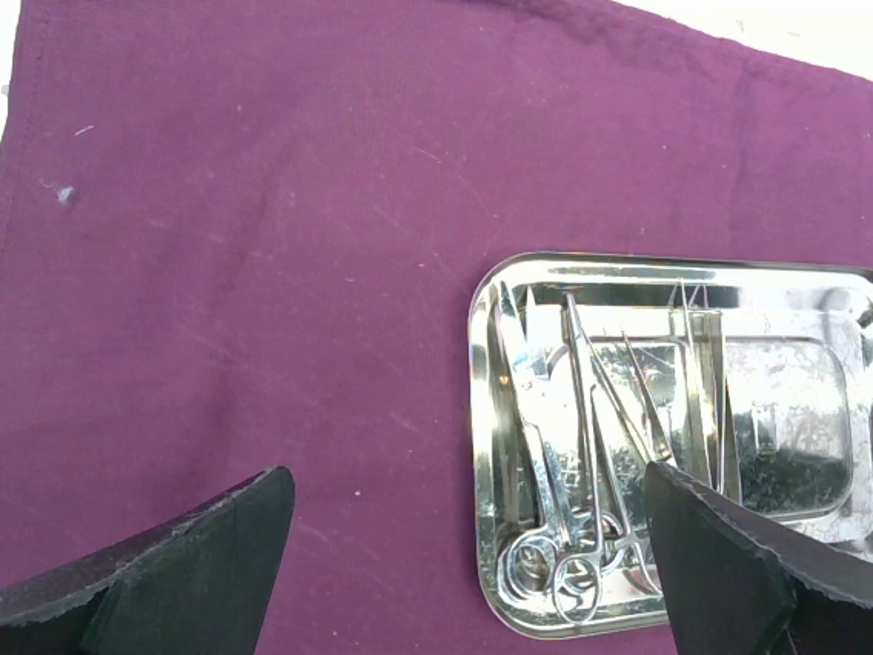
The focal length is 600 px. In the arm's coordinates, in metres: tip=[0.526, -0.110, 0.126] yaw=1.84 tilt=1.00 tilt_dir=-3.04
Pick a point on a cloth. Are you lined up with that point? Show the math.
Cloth: pixel (262, 199)
Spot straight below the gripper: (412, 467)
Offset right in the picture ≈ -0.064 m
Offset up in the picture ≈ 0.107 m
Picture right, in the arm's axes = (cos(yaw), sin(yaw)) = (cos(1.84), sin(1.84)) = (-0.266, 0.964)
Picture up, in the arm's axes = (-sin(yaw), cos(yaw)) = (-0.964, -0.266)
Move = offset right * picture right + offset up * picture up = -0.064 * (-0.266, 0.964) + 0.107 * (-0.964, -0.266) = (-0.086, -0.090) m
Goal = tip + move = (0.526, -0.110) + (-0.086, -0.090) = (0.440, -0.200) m
Distance to move = sqrt((-0.086)^2 + (-0.090)^2) = 0.124 m
Lined up (within 0.02 m)? 0.124 >= 0.02, so no
